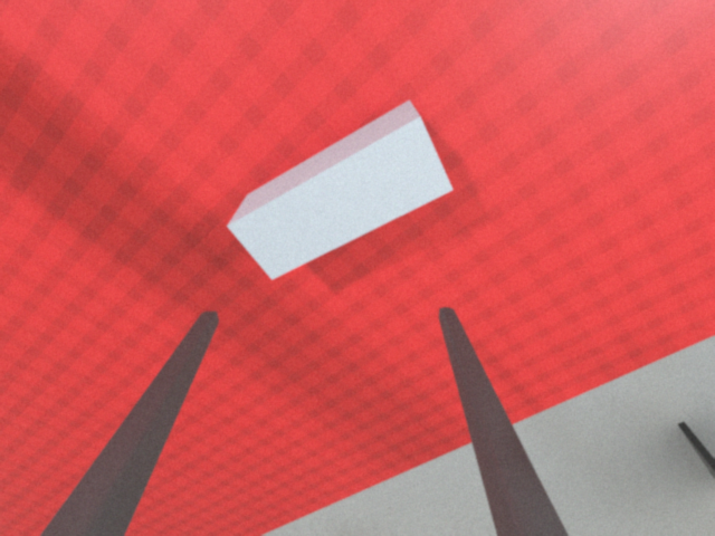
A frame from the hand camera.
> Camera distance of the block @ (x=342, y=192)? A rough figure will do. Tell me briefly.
The block @ (x=342, y=192) appears at a camera distance of 22 cm.
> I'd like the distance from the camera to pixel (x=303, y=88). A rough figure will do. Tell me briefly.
Looking through the camera, pixel (x=303, y=88) is about 24 cm away.
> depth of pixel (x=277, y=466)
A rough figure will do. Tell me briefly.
The estimated depth of pixel (x=277, y=466) from the camera is 47 cm.
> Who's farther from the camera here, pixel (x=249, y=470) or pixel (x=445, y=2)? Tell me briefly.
Seen from the camera, of pixel (x=249, y=470) and pixel (x=445, y=2) the further one is pixel (x=249, y=470).
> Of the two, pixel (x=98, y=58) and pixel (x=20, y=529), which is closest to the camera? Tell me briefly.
Depth-wise, of pixel (x=98, y=58) and pixel (x=20, y=529), the nearer is pixel (x=98, y=58).
